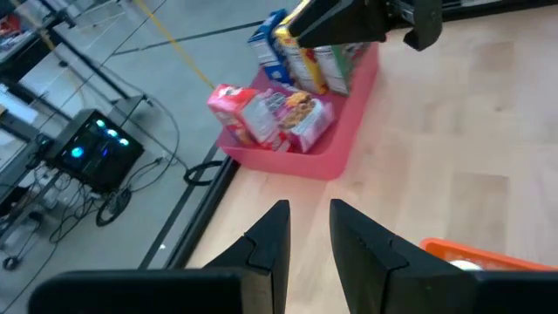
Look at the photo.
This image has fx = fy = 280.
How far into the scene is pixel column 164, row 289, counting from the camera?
3.6 centimeters
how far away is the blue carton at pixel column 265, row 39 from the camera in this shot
42.2 centimeters
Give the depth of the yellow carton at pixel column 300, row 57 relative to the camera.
41.5 centimeters
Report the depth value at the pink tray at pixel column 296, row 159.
33.7 centimeters
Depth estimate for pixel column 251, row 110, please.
34.4 centimeters
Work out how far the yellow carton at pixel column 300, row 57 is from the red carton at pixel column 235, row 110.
14.5 centimeters
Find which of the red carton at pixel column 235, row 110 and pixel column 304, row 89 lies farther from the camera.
pixel column 304, row 89
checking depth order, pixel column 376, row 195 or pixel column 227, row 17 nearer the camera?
pixel column 376, row 195
